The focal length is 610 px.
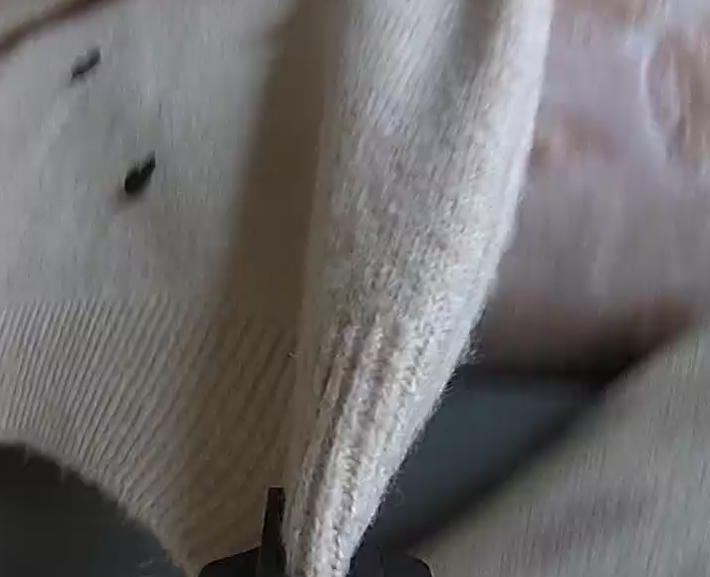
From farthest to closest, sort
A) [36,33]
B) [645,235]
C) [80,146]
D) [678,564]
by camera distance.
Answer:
1. [36,33]
2. [80,146]
3. [645,235]
4. [678,564]

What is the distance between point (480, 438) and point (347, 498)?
11.8cm

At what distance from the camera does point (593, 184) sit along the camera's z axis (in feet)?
0.660

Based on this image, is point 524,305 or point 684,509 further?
point 524,305

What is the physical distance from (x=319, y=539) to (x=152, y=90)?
23.3 centimetres

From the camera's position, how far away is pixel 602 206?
0.198 meters

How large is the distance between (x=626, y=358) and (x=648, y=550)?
9.0cm

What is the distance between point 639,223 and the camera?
0.192 m

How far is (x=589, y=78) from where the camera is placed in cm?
21.3

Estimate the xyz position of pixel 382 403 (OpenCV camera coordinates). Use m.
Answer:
(0.006, 0.022, 0.119)

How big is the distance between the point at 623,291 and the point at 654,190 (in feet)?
0.123

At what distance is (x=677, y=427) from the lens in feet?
0.515

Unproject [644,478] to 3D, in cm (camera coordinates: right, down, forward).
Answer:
(8.0, 4.9, 15.0)

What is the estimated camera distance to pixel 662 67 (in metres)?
0.203

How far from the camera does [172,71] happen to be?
0.883 ft

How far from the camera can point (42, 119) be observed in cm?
29.9

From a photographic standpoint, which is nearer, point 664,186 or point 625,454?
point 625,454
